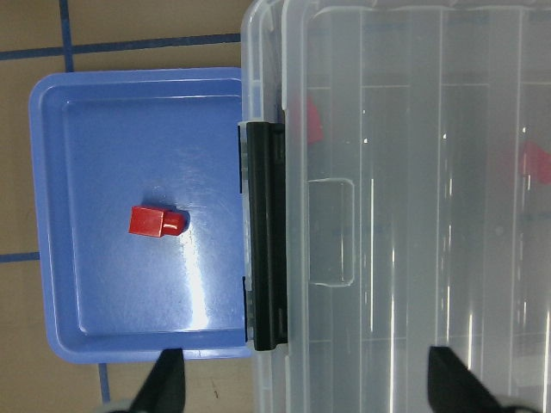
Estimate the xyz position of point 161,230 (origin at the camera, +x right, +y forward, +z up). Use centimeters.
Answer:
(-13.3, 45.1, -2.7)

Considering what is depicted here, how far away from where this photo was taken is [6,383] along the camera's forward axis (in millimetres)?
492

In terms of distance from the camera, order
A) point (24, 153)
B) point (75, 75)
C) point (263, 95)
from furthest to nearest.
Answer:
point (24, 153)
point (75, 75)
point (263, 95)

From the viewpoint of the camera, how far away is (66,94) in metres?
0.456

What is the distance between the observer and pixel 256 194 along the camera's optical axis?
12.06 inches

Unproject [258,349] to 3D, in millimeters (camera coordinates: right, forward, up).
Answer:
(-16, 311, -112)

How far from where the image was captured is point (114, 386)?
0.493 metres

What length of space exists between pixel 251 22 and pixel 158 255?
29.6 cm

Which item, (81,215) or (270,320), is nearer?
(270,320)

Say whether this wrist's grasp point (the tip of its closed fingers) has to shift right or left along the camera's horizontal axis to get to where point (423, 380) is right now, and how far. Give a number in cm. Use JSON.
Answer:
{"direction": "right", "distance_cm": 12.1}

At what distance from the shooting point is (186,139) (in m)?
0.473

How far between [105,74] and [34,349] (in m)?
0.345

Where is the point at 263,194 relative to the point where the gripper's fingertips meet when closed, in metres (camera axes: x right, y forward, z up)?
(-0.024, 0.146, 0.068)

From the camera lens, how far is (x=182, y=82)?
0.446 m

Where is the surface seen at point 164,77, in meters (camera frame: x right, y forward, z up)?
(-0.127, 0.444, 0.143)

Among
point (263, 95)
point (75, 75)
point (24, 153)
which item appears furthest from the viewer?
point (24, 153)

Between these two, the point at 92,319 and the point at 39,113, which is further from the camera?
the point at 92,319

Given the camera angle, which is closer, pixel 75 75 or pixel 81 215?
pixel 75 75

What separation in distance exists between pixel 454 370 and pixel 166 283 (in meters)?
0.409

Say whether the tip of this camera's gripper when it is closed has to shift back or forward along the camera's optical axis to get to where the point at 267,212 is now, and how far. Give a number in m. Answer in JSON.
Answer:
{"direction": "forward", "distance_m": 0.147}

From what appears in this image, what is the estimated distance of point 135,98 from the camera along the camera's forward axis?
1.537 feet

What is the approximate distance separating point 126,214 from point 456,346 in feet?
1.245

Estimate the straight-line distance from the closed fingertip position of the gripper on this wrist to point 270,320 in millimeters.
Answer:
157

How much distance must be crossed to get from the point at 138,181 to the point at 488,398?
17.24 inches

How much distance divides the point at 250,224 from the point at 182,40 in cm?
27.7

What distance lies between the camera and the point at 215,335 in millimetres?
485

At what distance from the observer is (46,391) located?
49.3 cm
